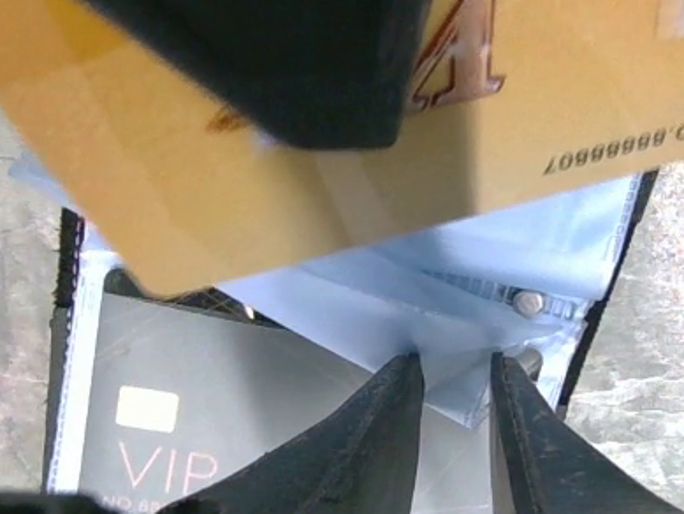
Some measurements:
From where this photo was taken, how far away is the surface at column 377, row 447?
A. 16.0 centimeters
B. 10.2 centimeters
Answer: B. 10.2 centimeters
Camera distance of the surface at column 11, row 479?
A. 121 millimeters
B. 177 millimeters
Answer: B. 177 millimeters
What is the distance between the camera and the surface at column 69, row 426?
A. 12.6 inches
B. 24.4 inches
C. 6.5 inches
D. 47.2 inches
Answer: C. 6.5 inches
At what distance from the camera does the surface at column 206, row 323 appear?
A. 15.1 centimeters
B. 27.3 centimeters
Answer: A. 15.1 centimeters
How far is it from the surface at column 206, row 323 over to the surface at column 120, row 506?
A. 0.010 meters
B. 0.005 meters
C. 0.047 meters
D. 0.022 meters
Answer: C. 0.047 meters
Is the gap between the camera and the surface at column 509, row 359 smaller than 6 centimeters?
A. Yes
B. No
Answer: B. No
